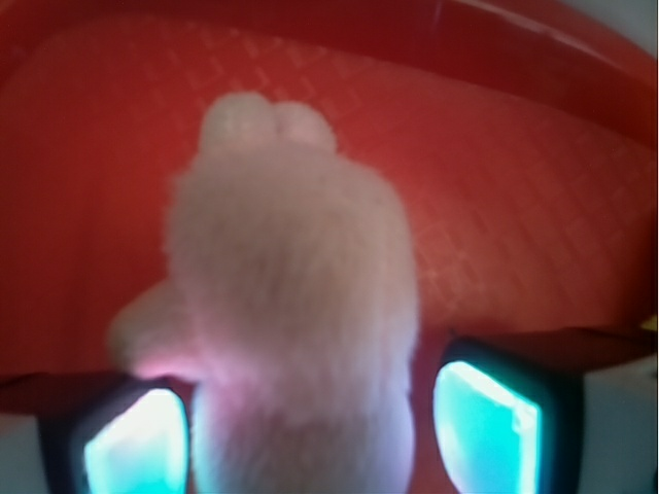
> How far is pixel column 569, row 199 from where the picture was taken?
a. 1.1 inches
b. 3.0 inches
c. 5.1 inches
d. 1.8 inches
b.
> distance camera pixel column 383, row 164
a. 3.1 inches
b. 2.0 inches
a.
> Work out how far pixel column 13, row 215 is from the camera's viewpoint.
a. 12.3 inches
b. 1.5 inches
c. 6.1 inches
d. 3.1 inches
d.
> How far does pixel column 569, row 199 sit from pixel column 13, row 215?
a. 11.2 inches
b. 5.3 inches
c. 23.5 inches
b.
> How far away does pixel column 556, row 312 sit from the point where this was shot?
a. 2.9 inches
b. 6.2 inches
c. 1.4 inches
a.
> distance camera pixel column 67, row 238
a. 5.8 inches
b. 3.0 inches
b.
> Pixel column 120, row 190 — depth?
a. 3.1 inches
b. 1.9 inches
c. 1.2 inches
a.
> In the actual world, pixel column 203, row 93 is how far from pixel column 120, row 190?
a. 2.2 inches
b. 0.7 inches
c. 0.4 inches
d. 1.2 inches
d.
